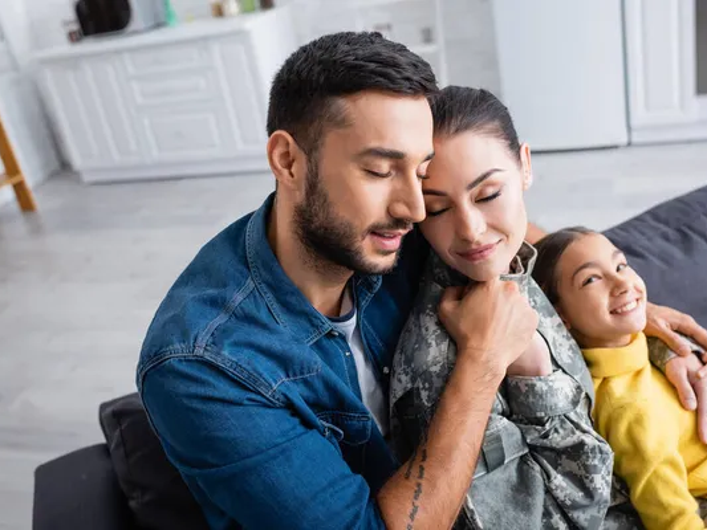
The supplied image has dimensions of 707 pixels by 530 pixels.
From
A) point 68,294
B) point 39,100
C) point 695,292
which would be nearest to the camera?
point 695,292

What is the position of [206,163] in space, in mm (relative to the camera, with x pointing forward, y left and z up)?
(4479, 937, 646)

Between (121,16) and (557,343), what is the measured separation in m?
4.03

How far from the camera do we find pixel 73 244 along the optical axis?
387 centimetres

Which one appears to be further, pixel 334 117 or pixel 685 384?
pixel 685 384

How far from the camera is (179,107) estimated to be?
14.1 ft

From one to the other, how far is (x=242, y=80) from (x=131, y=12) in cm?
92

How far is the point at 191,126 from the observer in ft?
14.2

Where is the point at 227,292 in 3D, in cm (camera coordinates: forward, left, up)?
(103, 19, -4)

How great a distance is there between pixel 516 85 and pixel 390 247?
2.84m

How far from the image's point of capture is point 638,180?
3.27 m

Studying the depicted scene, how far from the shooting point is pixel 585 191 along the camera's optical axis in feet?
10.8

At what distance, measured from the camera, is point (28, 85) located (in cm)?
497

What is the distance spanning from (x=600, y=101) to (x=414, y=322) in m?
2.78

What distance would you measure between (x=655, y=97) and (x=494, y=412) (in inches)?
113

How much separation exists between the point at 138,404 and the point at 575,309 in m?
0.79

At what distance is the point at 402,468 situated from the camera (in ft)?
3.36

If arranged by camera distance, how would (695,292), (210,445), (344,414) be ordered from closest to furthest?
(210,445) < (344,414) < (695,292)

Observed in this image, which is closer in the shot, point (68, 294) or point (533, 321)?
point (533, 321)

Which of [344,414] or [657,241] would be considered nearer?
[344,414]

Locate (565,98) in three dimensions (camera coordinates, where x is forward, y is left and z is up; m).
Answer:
(3.56, -1.09, 0.85)

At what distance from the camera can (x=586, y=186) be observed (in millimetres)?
3332

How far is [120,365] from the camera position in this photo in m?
2.71
